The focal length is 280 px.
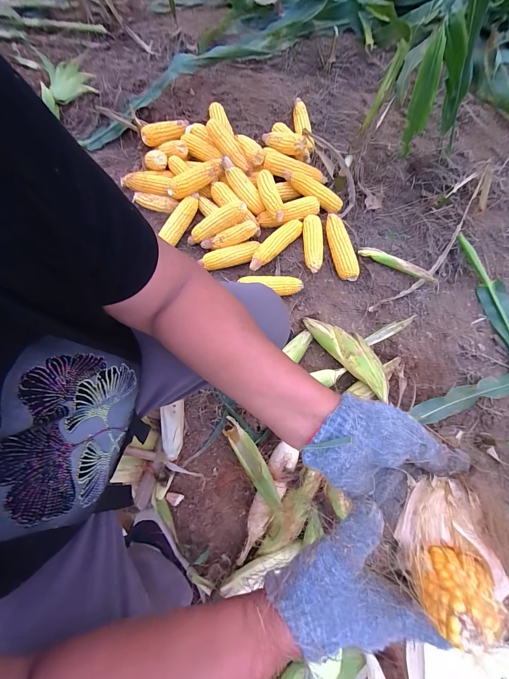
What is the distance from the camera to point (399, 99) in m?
0.997

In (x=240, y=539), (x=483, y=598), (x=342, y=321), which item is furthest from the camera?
(x=342, y=321)

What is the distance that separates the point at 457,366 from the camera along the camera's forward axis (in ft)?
2.465

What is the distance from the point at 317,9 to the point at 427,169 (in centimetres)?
70.6

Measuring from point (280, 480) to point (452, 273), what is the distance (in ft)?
2.471

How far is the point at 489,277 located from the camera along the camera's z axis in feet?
2.719

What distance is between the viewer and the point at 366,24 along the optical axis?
3.562 feet

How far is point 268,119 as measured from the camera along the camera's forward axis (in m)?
1.030

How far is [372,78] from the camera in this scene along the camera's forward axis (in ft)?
3.763

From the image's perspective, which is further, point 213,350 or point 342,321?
point 342,321

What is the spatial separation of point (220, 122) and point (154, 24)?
2.721ft

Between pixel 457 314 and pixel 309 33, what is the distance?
1.273 m

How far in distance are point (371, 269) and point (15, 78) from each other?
84.6 centimetres

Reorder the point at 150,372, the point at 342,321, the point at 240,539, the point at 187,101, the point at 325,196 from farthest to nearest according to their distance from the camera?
the point at 187,101
the point at 325,196
the point at 342,321
the point at 240,539
the point at 150,372

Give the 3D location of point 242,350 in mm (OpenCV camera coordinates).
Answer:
(-12, 10, 280)

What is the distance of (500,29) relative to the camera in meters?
1.058

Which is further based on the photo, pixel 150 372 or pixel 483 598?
pixel 150 372

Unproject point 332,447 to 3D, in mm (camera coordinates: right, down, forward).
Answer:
(66, 91, 240)

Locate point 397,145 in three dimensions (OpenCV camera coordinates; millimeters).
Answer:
(485, -658, 963)

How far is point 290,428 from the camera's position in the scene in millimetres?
259

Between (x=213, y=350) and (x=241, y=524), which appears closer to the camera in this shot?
(x=213, y=350)

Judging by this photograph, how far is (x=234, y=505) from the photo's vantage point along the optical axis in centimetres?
67.7

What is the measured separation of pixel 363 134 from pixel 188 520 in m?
1.143
